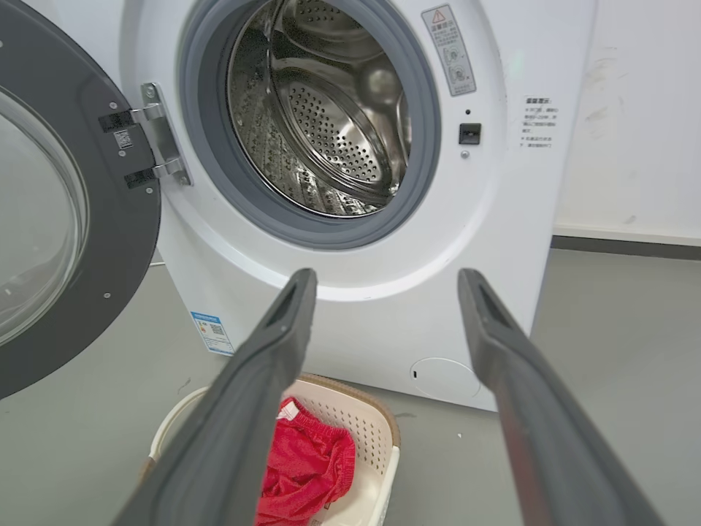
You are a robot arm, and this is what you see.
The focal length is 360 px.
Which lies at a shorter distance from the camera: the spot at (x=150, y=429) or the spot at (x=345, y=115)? The spot at (x=150, y=429).
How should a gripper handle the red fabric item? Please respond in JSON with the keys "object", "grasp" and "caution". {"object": "red fabric item", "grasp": "pinch a raised fold firmly and lift straight up", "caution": "lift slowly so that the fabric does not snag"}
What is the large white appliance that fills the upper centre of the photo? It is a front-loading washing machine.
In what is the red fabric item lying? The red fabric item is lying in a cream-coloured basket.
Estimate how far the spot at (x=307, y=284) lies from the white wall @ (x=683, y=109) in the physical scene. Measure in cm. 102.8 cm.
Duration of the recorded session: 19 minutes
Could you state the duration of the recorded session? 19 minutes
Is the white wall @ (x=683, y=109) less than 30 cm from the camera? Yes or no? No.
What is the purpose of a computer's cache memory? Cache memory stores frequently used data so that the processor can access it more quickly.
